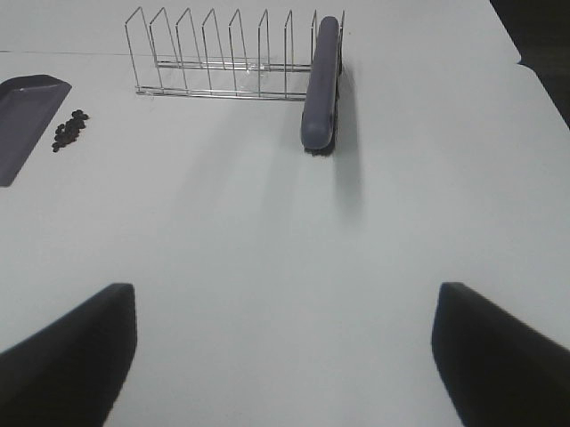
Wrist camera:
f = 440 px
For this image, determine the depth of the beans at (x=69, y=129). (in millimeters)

About 585 mm from the camera.

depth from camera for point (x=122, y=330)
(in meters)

That's 0.109 m.

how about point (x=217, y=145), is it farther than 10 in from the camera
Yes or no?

yes

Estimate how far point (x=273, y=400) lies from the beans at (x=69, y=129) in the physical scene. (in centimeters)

I'd say 43.8 cm.

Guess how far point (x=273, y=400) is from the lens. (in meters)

I'd say 0.348 m.

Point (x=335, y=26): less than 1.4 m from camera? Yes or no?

yes

